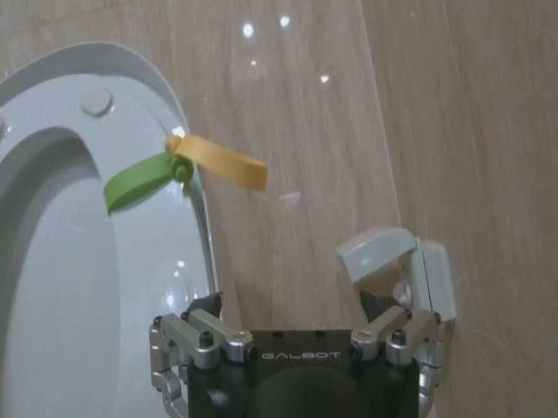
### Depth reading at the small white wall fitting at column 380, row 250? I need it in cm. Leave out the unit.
46.0

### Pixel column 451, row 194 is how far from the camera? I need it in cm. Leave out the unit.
41.2

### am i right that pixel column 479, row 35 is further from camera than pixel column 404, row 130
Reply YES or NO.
NO

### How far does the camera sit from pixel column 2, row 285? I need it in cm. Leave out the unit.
32.2

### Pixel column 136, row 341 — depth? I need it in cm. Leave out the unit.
23.1

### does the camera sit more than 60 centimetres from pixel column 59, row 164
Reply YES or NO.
NO

